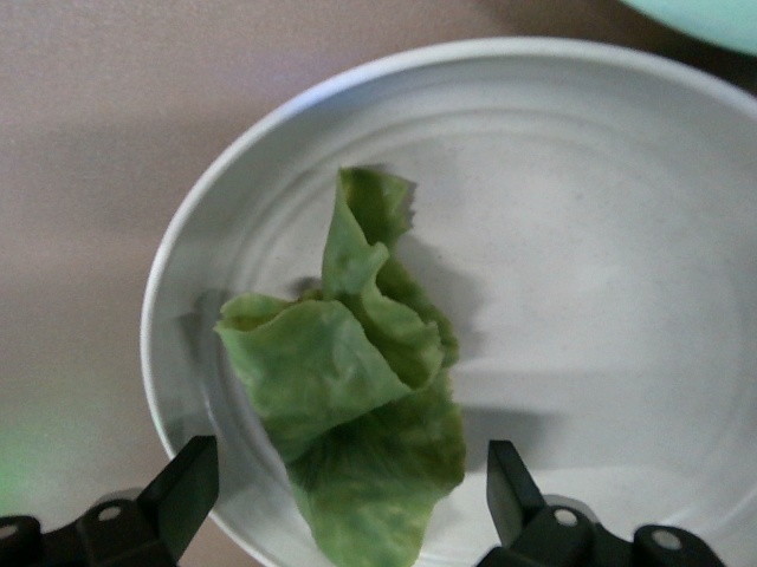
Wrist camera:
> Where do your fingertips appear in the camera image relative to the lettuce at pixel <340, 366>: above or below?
below
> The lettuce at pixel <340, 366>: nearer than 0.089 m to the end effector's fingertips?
yes
